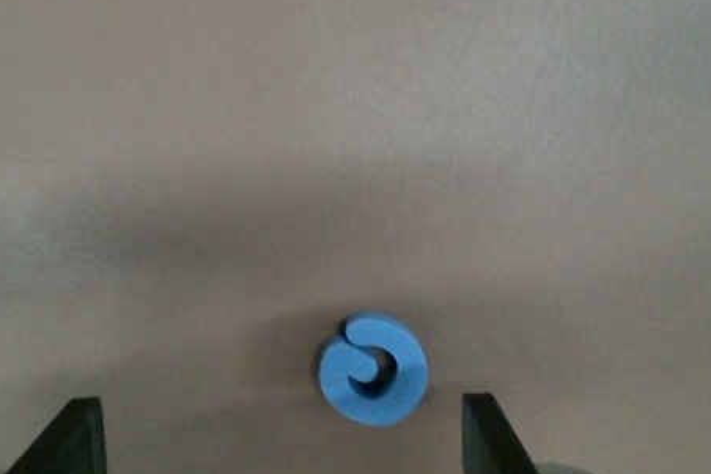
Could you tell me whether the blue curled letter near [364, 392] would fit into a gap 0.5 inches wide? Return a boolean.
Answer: False
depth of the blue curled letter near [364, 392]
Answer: Looking through the camera, the blue curled letter near [364, 392] is about 7.4 inches away.
